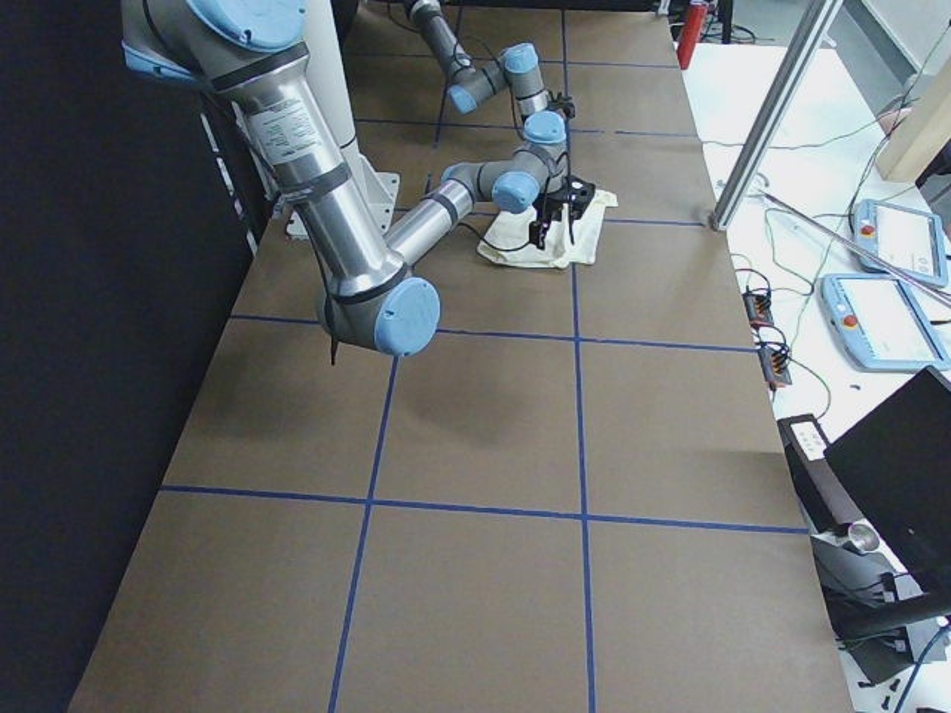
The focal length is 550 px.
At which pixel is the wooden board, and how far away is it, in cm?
(922, 132), 158.9 cm
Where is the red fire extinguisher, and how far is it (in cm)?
(694, 23), 196.4 cm
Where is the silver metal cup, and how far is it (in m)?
(862, 535), 1.066 m
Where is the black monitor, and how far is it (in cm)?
(896, 461), 86.4 cm
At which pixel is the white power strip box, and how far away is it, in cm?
(812, 441), 113.1 cm
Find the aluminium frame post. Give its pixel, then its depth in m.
(768, 112), 1.164 m
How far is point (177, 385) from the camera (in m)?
1.16
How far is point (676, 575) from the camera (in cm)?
94.7
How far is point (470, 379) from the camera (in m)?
1.17
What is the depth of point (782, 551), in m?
0.97
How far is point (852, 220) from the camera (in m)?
1.60
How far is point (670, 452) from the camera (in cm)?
108.2
